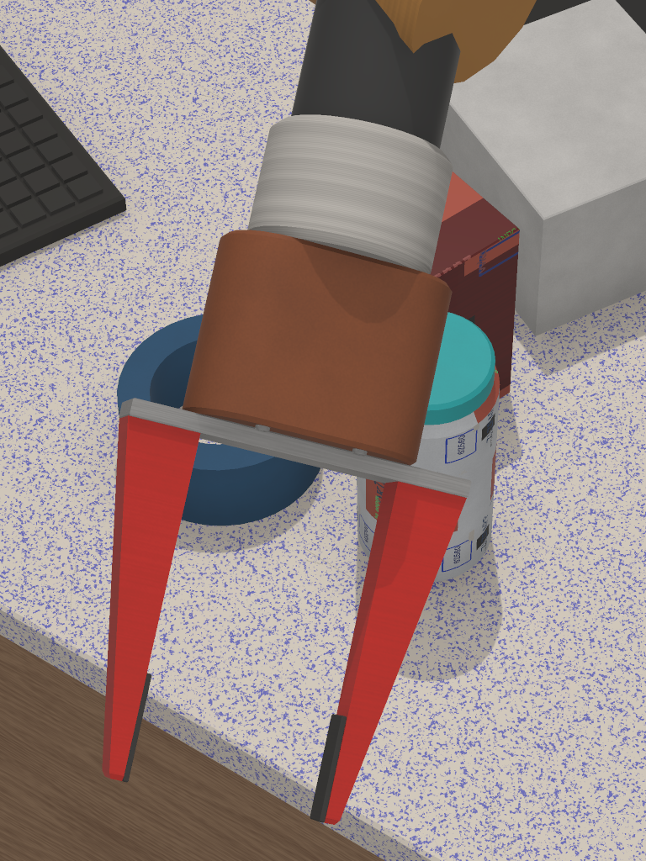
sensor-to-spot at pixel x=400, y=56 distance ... 0.84 metres
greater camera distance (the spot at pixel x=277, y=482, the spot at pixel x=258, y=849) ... the spot at pixel x=258, y=849
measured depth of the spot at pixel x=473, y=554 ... 1.32 metres
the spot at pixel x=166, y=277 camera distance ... 1.48 metres
